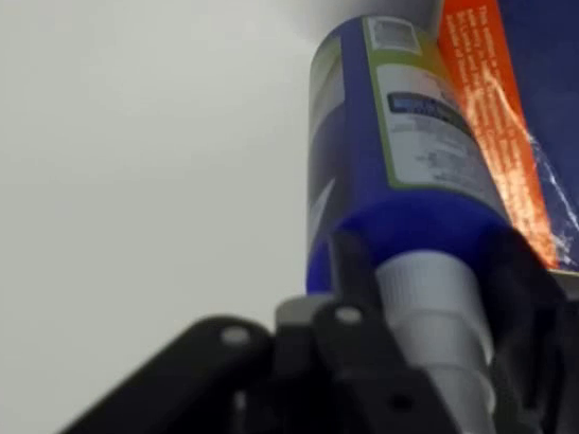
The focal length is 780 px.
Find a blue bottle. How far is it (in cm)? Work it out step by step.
Position in the image: (400, 180)
Edges: (308, 230), (488, 234)
Span in pixels = √((488 − 308)² + (234 − 230)²) = 180 px
Actual span ≈ 4.1 cm
Depth = focal length × actual span ÷ span in pixels = 780 × 4.1 ÷ 180 = 17.8 cm
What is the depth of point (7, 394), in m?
0.455
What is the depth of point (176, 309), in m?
0.417
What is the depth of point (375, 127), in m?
0.207
